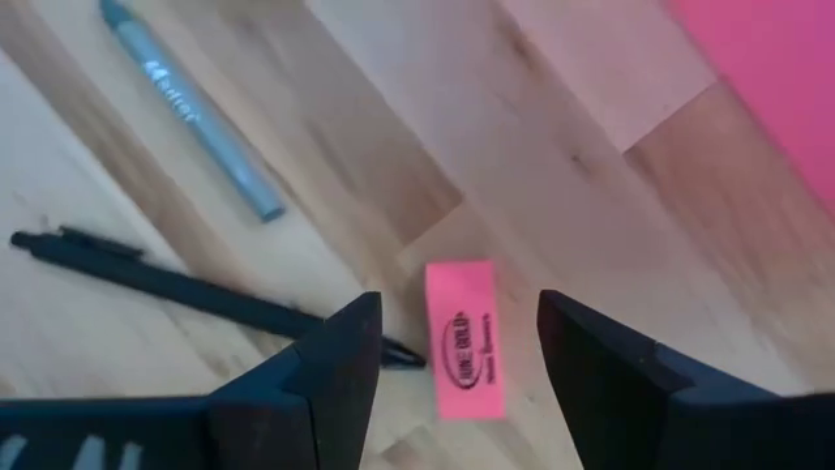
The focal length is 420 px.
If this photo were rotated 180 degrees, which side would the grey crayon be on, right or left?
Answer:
right
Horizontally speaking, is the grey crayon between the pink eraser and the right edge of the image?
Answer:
no
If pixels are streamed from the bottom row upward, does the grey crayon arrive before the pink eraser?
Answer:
no
